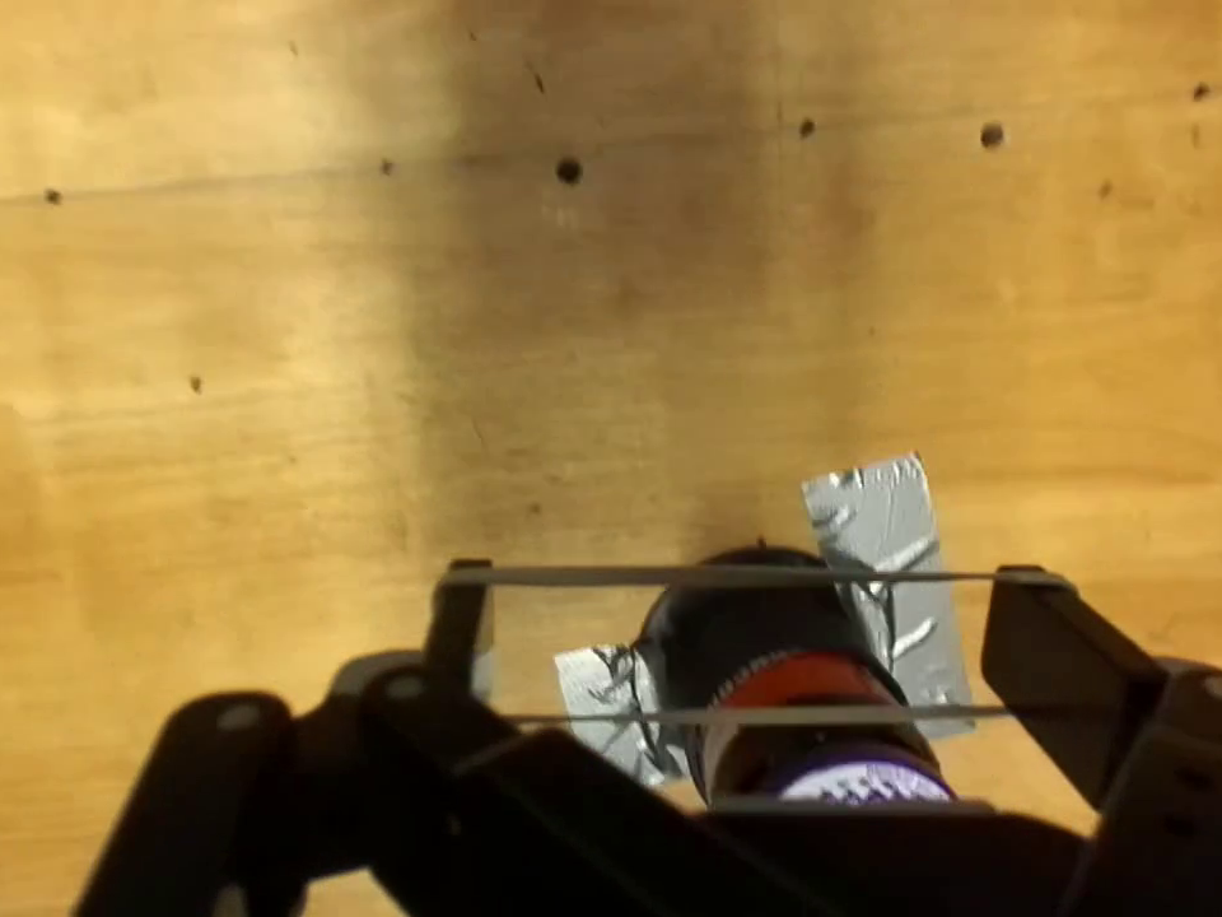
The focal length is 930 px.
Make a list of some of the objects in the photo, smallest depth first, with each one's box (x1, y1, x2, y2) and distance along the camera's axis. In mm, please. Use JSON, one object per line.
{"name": "black round holder", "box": [638, 544, 937, 799], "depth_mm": 349}
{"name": "silver duct tape", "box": [802, 455, 974, 739], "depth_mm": 381}
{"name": "silver duct tape", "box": [554, 646, 687, 787], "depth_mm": 396}

